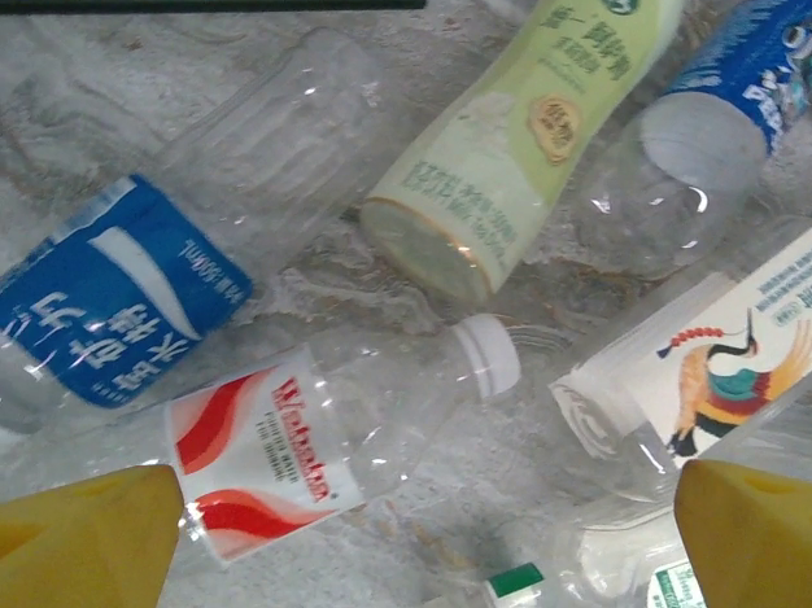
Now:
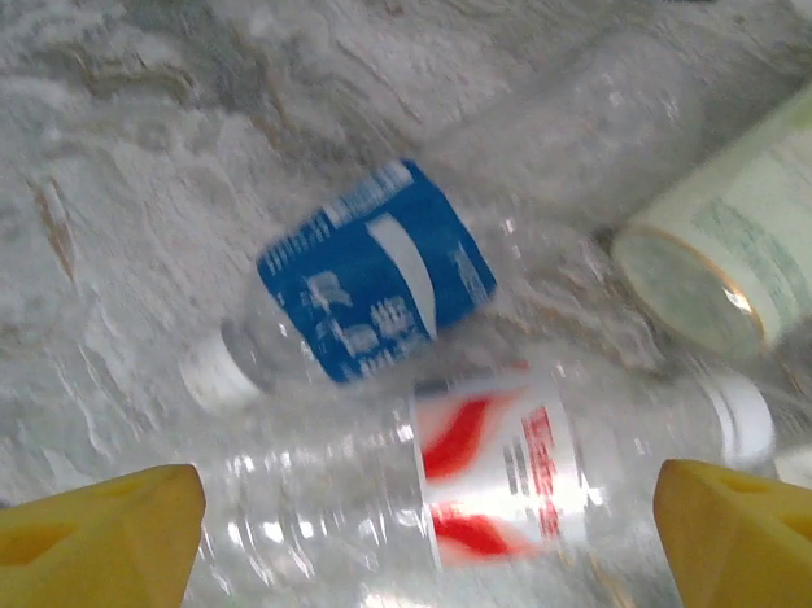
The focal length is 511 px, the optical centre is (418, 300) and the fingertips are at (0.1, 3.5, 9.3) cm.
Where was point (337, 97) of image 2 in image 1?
[84, 134]
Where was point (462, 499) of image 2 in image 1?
[225, 484]
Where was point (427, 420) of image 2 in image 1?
[179, 416]
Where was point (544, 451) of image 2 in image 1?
[298, 419]
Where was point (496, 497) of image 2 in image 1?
[257, 472]
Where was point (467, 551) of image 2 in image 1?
[247, 538]
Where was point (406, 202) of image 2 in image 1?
[130, 211]
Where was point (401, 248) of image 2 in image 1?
[131, 256]
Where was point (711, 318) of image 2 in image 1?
[452, 270]
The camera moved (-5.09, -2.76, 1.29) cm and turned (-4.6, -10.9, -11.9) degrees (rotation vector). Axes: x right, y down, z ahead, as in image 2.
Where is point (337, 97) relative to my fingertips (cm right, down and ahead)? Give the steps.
Same point in image 1: (84, 134)
Lens distortion: small
Corrected for the turn = (84, 134) rotated by (4.6, 10.9, 11.9) degrees = (241, 53)
Shift in x = 241 - 337 = -96 px
Pixels from centre = 241 - 418 = -177 px
Depth = (focal length · move right - pixels from centre · move ahead) / shift = (511 · (-5.09) - (-177) · 1.29) / (-96) = (-2600.99 - (-228.33)) / (-96) = -2372.66 / (-96) = 24.7 cm
Right of the camera = (x - centre x) · depth / focal length = (337 - 418) · 24.7 / 511 = -3.9 cm
Down from the camera = (y - centre y) · depth / focal length = (97 - 300) · 24.7 / 511 = -9.8 cm
From the fingertips = (right, down, depth) - fingertips = (-3.9, -9.8, 24.7) - (0.1, 3.5, 9.3) = (-4.0, -13.3, 15.4) cm
Would the fingertips close on that exact spot? no
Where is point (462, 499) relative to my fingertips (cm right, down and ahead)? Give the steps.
Same point in image 1: (225, 484)
Lens distortion: small
Corrected for the turn = (225, 484) rotated by (4.6, 10.9, 11.9) degrees = (306, 400)
Shift in x = 306 - 462 = -156 px
Pixels from centre = 306 - 418 = -112 px
Depth = (focal length · move right - pixels from centre · move ahead) / shift = (511 · (-5.09) - (-112) · 1.29) / (-156) = (-2600.99 - (-144.48)) / (-156) = -2456.51 / (-156) = 15.7 cm
Right of the camera = (x - centre x) · depth / focal length = (462 - 418) · 15.7 / 511 = 1.4 cm
Down from the camera = (y - centre y) · depth / focal length = (499 - 300) · 15.7 / 511 = 6.1 cm
From the fingertips = (right, down, depth) - fingertips = (1.4, 6.1, 15.7) - (0.1, 3.5, 9.3) = (1.3, 2.6, 6.4) cm
Would the fingertips close on that exact spot? no
